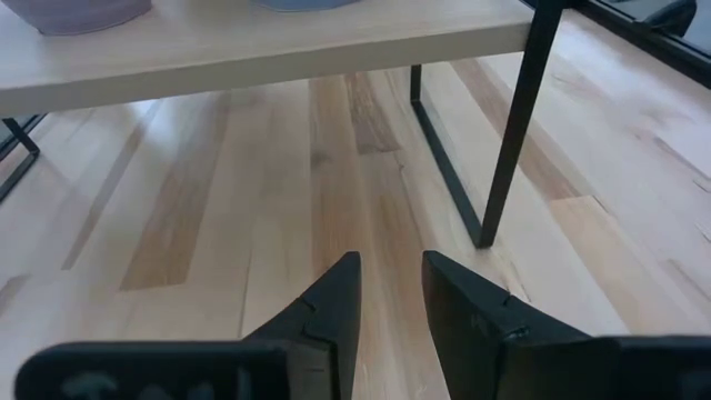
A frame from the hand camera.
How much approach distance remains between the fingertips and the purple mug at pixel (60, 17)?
0.093 metres
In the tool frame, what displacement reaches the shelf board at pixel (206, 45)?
0.077 metres left; 0.065 metres up; 0.076 metres forward
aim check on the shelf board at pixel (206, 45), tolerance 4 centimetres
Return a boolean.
false
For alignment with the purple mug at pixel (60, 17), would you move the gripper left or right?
left
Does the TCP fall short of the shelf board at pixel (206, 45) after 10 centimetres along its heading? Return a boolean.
false
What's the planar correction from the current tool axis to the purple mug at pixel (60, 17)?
0.151 metres left; 0.079 metres up
